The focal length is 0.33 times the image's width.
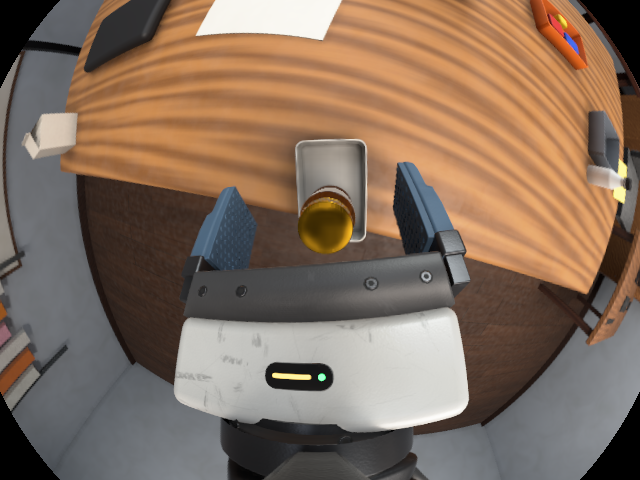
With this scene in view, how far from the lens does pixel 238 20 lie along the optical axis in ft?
0.601

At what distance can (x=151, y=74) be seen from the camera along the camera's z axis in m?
0.216

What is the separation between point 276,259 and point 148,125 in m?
0.949

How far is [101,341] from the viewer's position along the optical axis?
146.5cm

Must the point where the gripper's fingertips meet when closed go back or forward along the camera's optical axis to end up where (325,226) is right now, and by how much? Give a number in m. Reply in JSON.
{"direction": "forward", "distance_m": 0.050}

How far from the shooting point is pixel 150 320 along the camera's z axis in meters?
1.535

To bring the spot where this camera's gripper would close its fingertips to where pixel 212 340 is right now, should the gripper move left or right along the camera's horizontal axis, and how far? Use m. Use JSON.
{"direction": "left", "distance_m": 0.034}

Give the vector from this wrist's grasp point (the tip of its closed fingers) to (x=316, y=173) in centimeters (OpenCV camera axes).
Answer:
(-0.3, -5.7, 13.4)

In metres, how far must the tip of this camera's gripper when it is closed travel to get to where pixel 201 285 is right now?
0.084

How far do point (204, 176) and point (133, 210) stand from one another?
148.7 centimetres

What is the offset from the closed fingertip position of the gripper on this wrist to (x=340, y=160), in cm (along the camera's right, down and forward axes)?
(2.7, -7.3, 12.6)

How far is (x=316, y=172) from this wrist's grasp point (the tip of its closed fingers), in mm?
146

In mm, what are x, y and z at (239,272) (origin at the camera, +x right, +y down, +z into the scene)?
(-29, 12, 73)

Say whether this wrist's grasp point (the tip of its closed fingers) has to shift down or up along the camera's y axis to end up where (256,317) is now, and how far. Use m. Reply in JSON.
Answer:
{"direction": "down", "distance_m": 0.052}

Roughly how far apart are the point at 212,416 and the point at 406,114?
3329mm

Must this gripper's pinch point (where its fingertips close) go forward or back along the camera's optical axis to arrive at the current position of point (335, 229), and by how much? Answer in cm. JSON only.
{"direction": "forward", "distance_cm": 5.0}

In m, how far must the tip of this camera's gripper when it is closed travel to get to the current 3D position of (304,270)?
0.070

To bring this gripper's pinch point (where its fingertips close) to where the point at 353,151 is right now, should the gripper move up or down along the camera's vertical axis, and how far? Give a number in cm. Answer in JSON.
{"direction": "up", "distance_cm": 8.3}

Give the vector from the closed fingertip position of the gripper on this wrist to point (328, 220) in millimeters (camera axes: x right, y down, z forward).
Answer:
(8, 11, 48)

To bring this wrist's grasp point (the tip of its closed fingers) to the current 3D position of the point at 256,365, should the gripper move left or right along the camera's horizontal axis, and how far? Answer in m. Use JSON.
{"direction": "left", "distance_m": 0.017}
